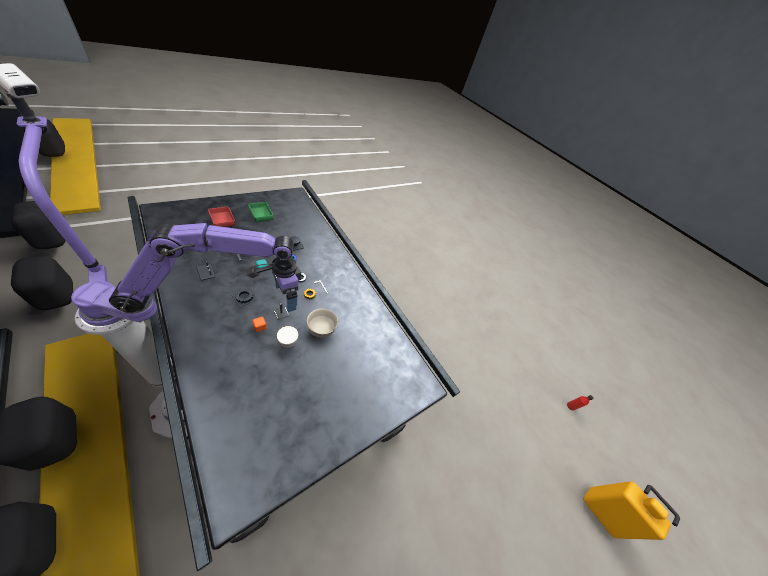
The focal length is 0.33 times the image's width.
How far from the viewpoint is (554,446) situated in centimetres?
201.4

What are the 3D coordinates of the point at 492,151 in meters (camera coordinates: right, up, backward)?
(2.207, 2.776, -5.691)

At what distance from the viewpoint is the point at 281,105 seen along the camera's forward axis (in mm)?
4723

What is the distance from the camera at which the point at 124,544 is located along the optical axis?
48.20 inches

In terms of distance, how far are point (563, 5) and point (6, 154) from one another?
914.2cm

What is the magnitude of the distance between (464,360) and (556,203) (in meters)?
3.928

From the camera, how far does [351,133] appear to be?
183.32 inches

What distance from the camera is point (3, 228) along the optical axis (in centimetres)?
203.9

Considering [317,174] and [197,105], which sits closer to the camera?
[317,174]

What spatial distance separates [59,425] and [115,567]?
2.148ft

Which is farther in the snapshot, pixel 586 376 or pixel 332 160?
pixel 332 160

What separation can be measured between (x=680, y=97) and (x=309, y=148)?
644.8 centimetres

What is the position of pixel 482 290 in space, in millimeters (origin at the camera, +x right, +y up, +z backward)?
(1024, -26, -2910)

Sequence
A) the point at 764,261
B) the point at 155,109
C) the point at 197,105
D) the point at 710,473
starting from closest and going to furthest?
the point at 710,473 → the point at 155,109 → the point at 197,105 → the point at 764,261

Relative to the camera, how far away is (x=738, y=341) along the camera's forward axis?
339.8cm

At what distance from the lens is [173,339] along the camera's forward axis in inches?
41.26

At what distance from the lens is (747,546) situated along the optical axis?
6.170ft

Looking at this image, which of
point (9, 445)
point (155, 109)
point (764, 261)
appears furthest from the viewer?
point (764, 261)

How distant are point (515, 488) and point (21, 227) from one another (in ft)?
11.765

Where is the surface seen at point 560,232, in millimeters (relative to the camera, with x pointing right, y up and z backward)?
(2606, 820, -4132)

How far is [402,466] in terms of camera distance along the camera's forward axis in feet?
5.608

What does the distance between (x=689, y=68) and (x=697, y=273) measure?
3.517 meters

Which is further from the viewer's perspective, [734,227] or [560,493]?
[734,227]
